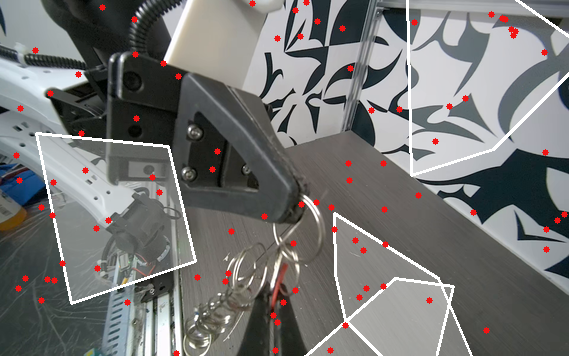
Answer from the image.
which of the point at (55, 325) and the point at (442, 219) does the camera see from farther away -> the point at (442, 219)
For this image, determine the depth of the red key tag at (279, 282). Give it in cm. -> approx. 9.0 cm
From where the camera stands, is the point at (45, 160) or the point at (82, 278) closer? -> the point at (45, 160)
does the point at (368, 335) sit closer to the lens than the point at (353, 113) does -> yes
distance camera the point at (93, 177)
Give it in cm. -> approx. 33.0 cm
